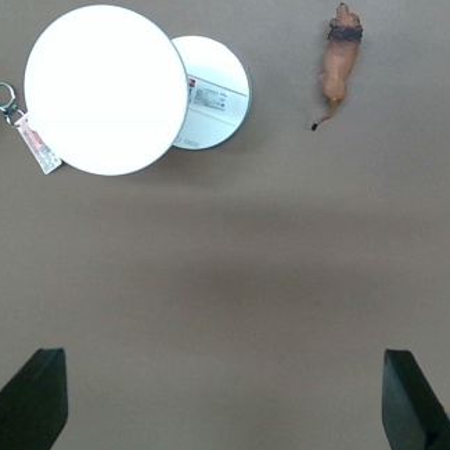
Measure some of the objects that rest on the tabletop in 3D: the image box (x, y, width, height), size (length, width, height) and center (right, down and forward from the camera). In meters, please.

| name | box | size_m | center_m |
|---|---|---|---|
| brown plush keychain | [312, 3, 51, 129] | [0.119, 0.031, 0.073] | [0.111, -0.152, 0.519] |

